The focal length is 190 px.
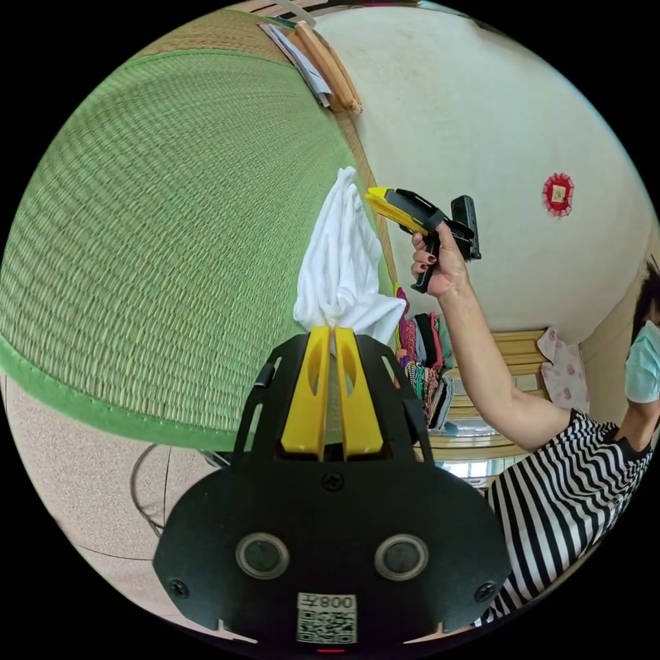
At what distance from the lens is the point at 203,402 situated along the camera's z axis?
0.10 meters

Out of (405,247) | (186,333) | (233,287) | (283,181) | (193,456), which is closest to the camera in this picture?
(186,333)

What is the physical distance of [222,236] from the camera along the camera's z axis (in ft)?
0.39

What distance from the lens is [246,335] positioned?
0.457 ft

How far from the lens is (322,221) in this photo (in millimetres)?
261

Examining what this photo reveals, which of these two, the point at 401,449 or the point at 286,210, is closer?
the point at 401,449

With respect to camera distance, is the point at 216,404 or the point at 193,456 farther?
the point at 193,456

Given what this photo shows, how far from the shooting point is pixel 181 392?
8.7 centimetres

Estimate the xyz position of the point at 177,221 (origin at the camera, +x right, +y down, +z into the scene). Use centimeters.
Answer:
(-9.6, -7.1, 8.3)

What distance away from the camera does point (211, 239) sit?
109mm

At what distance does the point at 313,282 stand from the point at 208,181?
0.15m

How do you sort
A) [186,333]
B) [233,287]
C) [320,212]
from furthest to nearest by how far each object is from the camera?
[320,212] > [233,287] > [186,333]

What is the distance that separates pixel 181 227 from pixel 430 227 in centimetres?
27.5

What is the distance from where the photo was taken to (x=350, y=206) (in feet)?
1.06

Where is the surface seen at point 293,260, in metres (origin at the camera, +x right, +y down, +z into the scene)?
(-0.044, -0.086, 0.205)

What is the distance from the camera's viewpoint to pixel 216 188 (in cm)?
10.6

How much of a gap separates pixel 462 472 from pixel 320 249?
2.04 meters

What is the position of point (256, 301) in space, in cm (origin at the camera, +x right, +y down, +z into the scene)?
(-6.3, -3.0, 15.2)

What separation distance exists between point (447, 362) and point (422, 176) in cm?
128.0

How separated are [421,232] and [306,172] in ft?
0.65

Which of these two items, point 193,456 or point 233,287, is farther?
point 193,456

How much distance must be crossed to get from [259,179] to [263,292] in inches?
4.72

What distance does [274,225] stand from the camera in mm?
174
